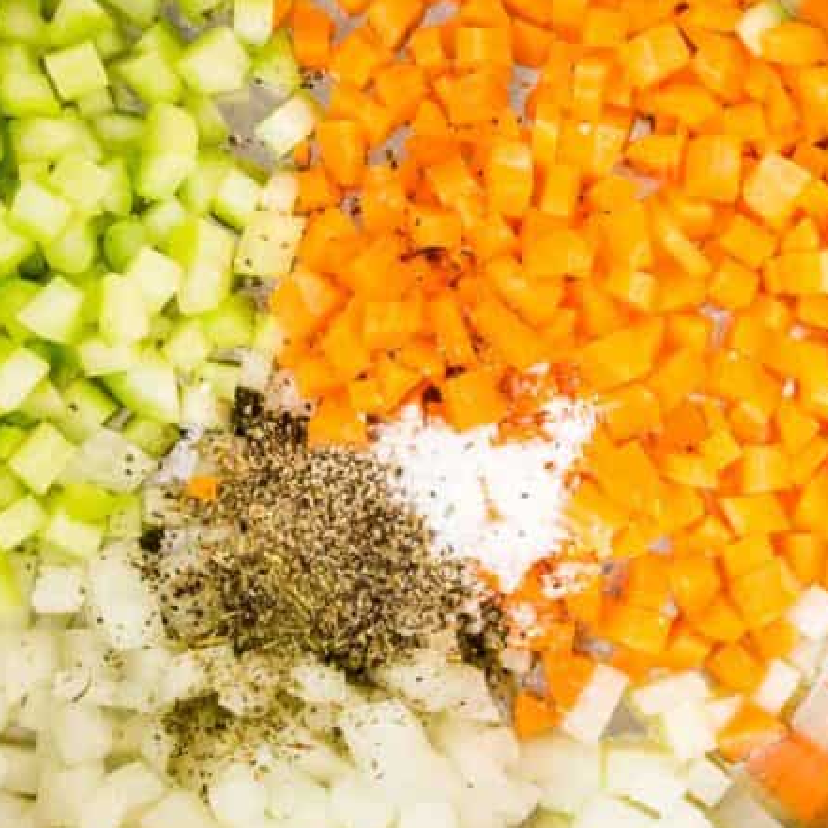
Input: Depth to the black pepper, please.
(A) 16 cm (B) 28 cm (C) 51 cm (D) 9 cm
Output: C
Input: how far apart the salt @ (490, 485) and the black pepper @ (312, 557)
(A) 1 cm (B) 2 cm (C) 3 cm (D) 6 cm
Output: C
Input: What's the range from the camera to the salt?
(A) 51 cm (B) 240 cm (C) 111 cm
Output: A
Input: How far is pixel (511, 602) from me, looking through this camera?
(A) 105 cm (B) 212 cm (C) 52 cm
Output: C
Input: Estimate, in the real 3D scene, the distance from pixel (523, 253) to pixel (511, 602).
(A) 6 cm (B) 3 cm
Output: A
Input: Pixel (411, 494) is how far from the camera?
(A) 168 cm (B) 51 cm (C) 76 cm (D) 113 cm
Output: B
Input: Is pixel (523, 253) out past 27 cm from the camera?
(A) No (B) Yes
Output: B
